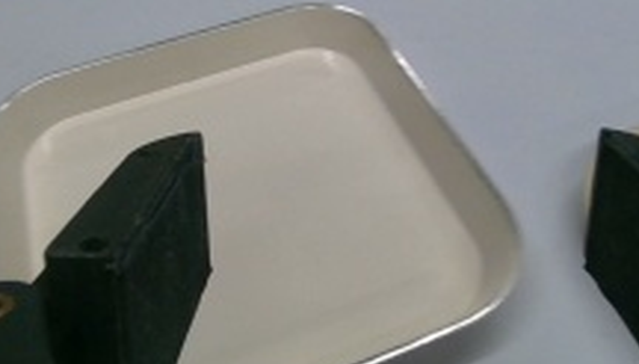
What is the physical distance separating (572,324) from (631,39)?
13.7 cm

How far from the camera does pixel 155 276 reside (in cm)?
7.9

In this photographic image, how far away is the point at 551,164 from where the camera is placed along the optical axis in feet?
0.734

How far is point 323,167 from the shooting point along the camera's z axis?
0.745 feet

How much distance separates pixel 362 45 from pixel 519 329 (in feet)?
0.402

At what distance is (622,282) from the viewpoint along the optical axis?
0.092m

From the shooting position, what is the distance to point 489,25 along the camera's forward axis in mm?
273

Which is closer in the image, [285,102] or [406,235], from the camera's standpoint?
[406,235]

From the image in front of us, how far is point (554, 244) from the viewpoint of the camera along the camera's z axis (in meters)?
0.204

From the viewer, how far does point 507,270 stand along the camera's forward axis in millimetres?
181

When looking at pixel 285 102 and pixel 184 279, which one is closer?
pixel 184 279

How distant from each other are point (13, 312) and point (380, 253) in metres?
0.145

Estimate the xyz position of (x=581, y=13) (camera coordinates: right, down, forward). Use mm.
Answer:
(115, -74, 274)

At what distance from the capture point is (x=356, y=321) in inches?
7.48

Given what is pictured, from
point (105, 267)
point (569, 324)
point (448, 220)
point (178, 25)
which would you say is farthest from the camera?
point (178, 25)

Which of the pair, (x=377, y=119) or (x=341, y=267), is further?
(x=377, y=119)

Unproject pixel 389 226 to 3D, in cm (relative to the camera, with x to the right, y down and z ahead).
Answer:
(2.3, 1.4, 20.9)

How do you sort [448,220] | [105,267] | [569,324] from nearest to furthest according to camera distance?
[105,267] < [569,324] < [448,220]

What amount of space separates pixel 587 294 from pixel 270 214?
102 mm

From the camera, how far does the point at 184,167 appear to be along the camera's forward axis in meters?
0.091

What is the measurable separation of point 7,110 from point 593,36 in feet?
0.764

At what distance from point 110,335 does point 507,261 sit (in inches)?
5.36

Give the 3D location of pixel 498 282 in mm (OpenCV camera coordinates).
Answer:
(51, 28, 182)
